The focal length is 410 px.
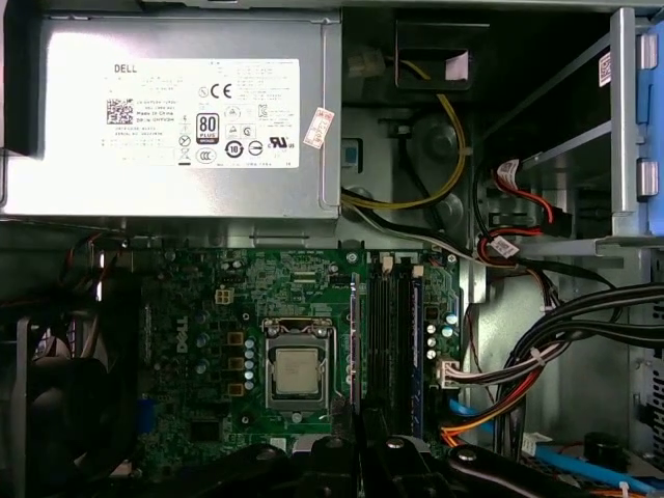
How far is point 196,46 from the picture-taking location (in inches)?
6.18

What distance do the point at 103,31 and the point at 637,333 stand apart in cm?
28.1

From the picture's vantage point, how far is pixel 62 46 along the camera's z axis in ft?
0.51

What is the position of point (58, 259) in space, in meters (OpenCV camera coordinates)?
(-0.140, 0.003, 0.208)

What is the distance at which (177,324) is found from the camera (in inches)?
11.68

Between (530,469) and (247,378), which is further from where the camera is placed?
(247,378)

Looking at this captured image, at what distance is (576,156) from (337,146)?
13.2 cm

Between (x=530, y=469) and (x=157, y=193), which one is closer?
(x=530, y=469)

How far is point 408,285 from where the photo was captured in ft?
0.96

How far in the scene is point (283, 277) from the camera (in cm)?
29.8

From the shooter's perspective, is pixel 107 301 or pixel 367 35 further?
pixel 107 301

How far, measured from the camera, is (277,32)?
0.516ft

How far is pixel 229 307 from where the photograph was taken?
29.7 cm

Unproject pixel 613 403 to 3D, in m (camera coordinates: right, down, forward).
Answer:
(0.222, 0.118, 0.319)

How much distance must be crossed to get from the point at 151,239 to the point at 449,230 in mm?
220

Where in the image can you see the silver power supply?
(171, 109)

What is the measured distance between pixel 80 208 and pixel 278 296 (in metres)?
0.16

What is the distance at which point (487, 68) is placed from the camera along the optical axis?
0.22 m
